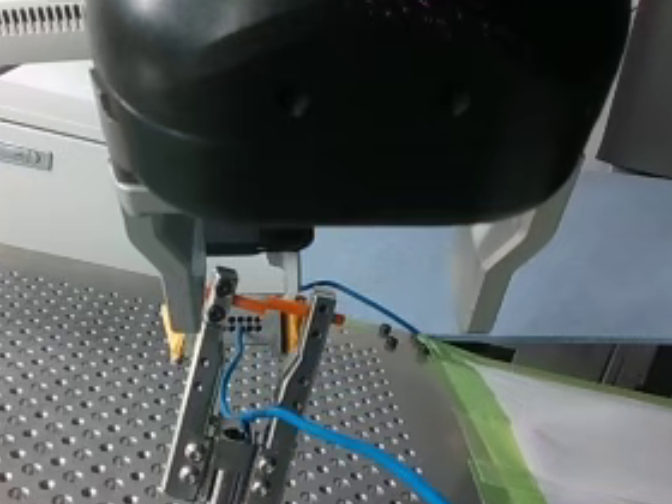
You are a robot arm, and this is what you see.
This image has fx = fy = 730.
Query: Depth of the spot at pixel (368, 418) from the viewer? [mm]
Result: About 489 mm.
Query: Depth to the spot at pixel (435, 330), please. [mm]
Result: About 698 mm.
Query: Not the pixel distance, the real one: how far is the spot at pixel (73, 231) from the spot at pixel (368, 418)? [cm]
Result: About 72.7 cm.
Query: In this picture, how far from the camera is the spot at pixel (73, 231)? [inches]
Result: About 42.1 in.
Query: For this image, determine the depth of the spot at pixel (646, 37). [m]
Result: About 1.249 m.
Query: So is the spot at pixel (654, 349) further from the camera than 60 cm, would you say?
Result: Yes.
